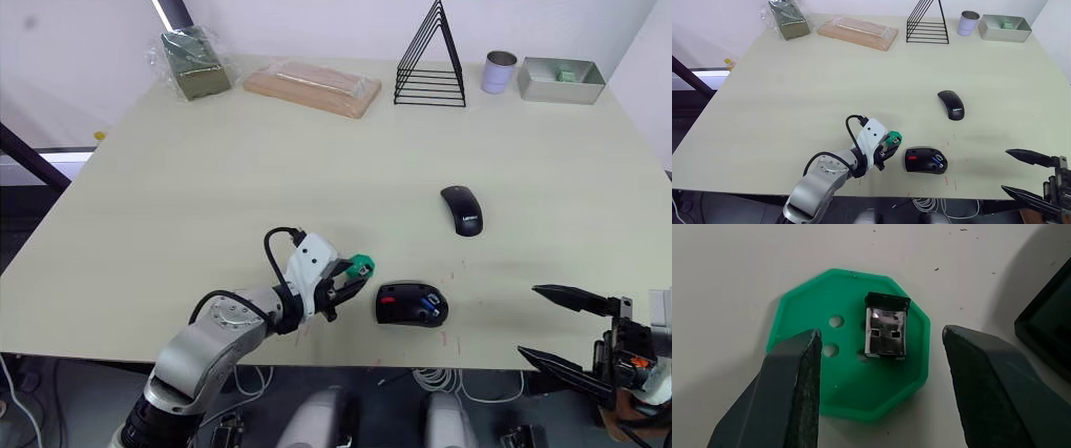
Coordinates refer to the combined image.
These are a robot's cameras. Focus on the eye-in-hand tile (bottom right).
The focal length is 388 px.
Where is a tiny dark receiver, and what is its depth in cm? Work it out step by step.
Location: (886, 327)
Edges: (865, 324), (906, 327)
Size in the image = sqrt((906 - 865)**2 + (327 - 324)**2) = 41 px
Real size ~ 1.2 cm
Depth = focal length * real size / size in the image = 388 * 1.2 / 41 = 11.4 cm
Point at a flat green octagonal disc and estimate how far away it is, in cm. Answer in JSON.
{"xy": [853, 352], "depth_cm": 11.3}
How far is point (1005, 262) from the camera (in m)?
0.14
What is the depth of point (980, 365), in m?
0.08
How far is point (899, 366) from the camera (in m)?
0.11
